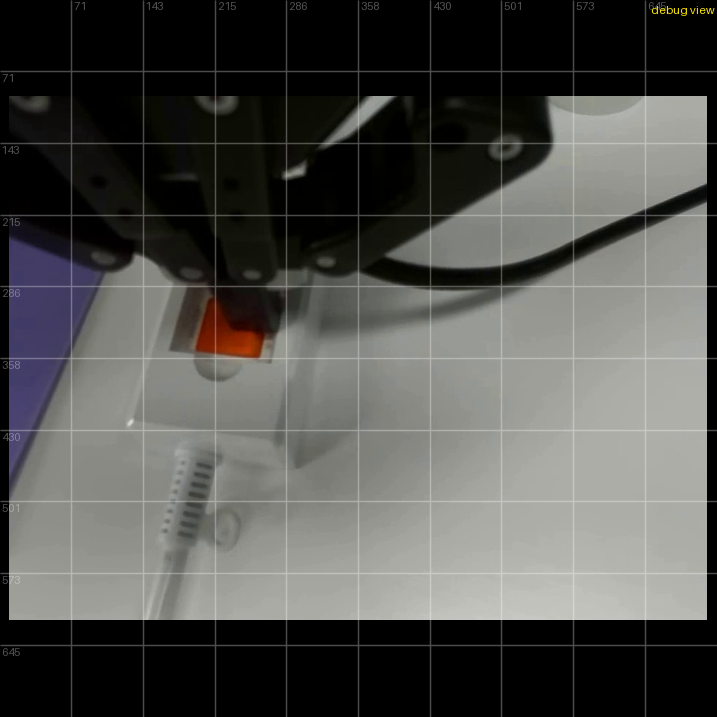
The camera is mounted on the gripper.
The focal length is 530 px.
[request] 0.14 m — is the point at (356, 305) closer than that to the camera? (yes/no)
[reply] No
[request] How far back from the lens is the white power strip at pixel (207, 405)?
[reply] ~0.153 m
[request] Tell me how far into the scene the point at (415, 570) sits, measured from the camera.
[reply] ~0.176 m
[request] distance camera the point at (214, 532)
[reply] ~0.174 m
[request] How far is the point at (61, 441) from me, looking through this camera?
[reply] ~0.193 m
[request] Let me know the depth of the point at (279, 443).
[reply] ~0.153 m
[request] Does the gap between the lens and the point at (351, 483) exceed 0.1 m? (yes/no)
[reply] Yes
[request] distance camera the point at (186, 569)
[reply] ~0.175 m
